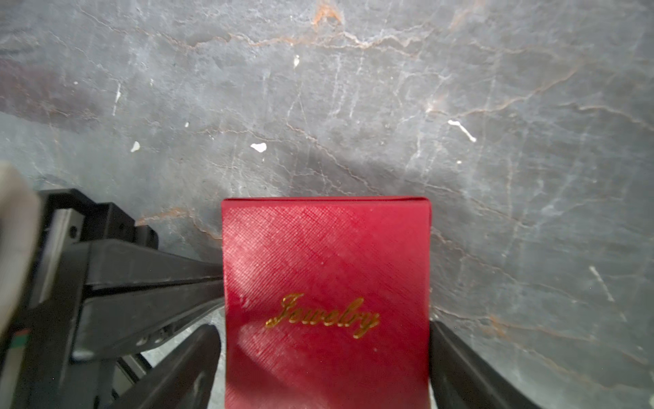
Operator: Figure out if the end effector must move up or down in its own image frame to point at the red jewelry box seen at (325, 269). Tell me briefly.
Robot: Head up to aim at the red jewelry box seen at (325, 269).
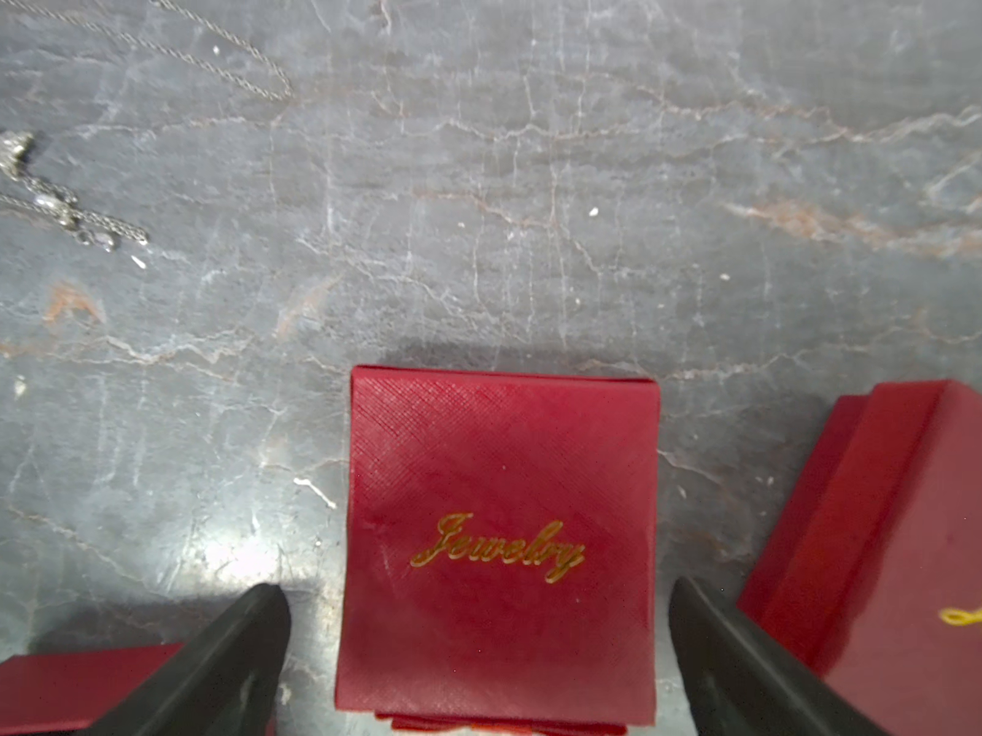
Operator: Figure out if the end effector must move up or down in its own image frame to point at the closed red box seen at (499, 498). Tell me briefly.
Robot: Head up to aim at the closed red box seen at (499, 498).
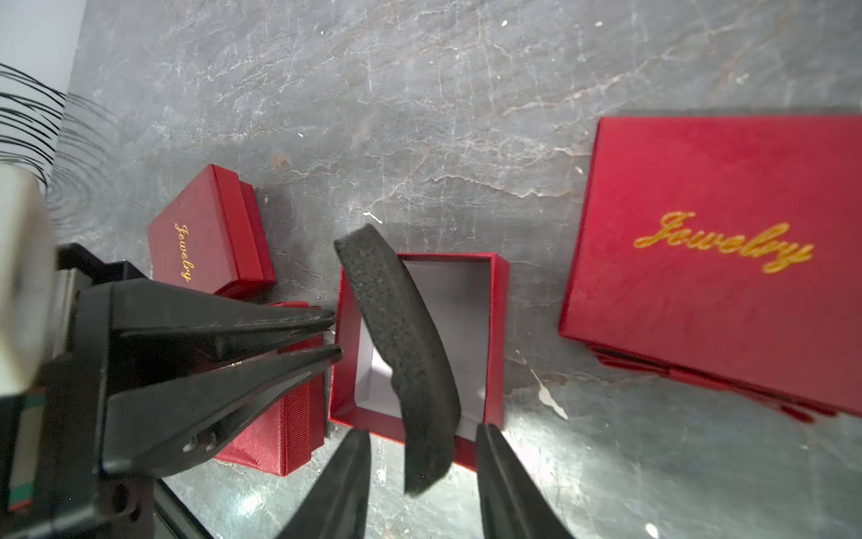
Operator: Figure out if the end effector must move up or down in its own image frame to point at the foam insert seen at (401, 336). Tell me briefly.
Robot: Head up to aim at the foam insert seen at (401, 336).
